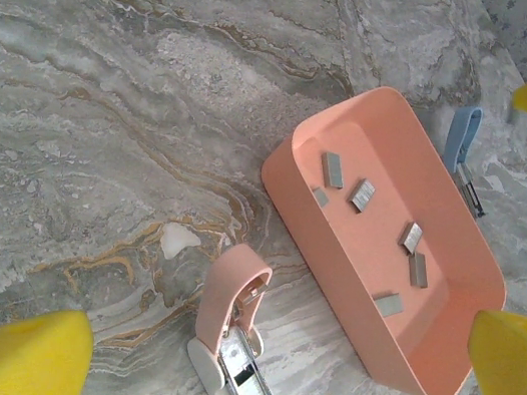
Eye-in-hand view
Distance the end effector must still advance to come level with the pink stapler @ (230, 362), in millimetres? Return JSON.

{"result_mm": 60}

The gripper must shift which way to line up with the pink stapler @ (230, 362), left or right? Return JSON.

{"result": "left"}

